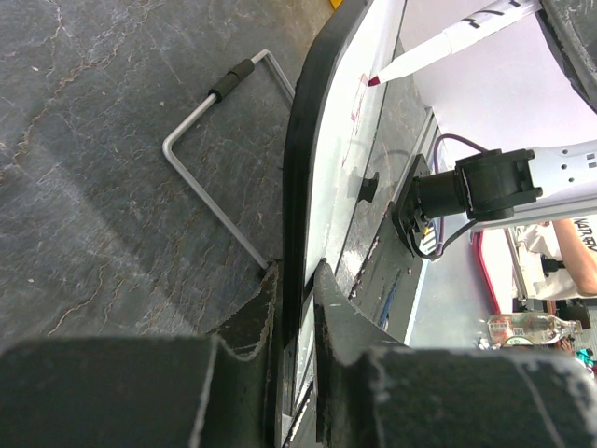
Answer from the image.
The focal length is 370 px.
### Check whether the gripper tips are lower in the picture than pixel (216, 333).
no

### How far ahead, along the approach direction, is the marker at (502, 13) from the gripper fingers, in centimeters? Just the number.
6.4

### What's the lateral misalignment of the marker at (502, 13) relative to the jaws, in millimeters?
76 right

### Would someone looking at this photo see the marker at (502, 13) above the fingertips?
yes

